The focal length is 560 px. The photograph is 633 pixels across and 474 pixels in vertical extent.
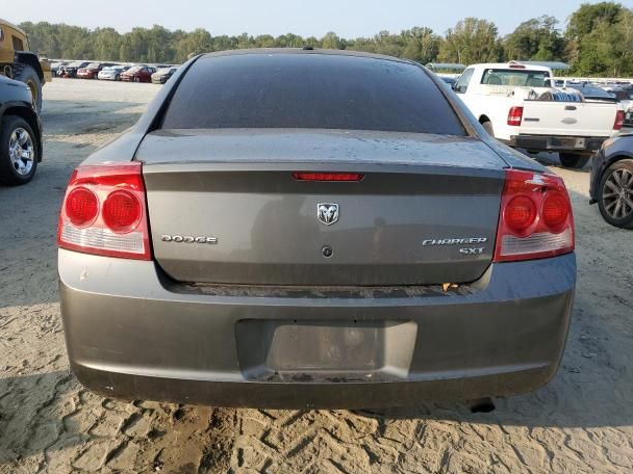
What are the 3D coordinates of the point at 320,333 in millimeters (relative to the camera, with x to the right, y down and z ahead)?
(13, 335, 1944)

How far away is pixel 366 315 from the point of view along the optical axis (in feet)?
6.29

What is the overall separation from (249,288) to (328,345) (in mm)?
342

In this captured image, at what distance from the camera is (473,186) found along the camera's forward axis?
6.55 ft

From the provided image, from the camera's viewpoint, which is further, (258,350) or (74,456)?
(74,456)

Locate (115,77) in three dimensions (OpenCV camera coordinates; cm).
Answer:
(-1936, -1536, 5344)

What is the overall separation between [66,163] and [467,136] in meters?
8.05

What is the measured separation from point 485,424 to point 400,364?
921mm

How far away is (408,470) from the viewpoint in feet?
7.55

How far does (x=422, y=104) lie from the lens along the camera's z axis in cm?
282

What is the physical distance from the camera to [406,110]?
8.94 ft

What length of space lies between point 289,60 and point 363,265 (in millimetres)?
1621

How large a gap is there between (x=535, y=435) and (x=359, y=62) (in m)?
2.15

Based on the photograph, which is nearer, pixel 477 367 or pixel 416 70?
pixel 477 367

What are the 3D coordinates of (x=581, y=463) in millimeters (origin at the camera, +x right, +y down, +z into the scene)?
(1123, 959, 2377)

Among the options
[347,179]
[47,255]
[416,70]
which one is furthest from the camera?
[47,255]

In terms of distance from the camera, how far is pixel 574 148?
9177mm

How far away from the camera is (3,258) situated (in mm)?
4589

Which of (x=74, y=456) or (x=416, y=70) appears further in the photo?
(x=416, y=70)

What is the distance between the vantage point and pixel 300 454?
2372 millimetres

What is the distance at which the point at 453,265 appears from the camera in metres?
2.01

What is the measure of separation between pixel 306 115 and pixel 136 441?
163 centimetres

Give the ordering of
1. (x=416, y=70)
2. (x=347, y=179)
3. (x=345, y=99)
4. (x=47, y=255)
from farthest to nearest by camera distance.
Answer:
(x=47, y=255) → (x=416, y=70) → (x=345, y=99) → (x=347, y=179)
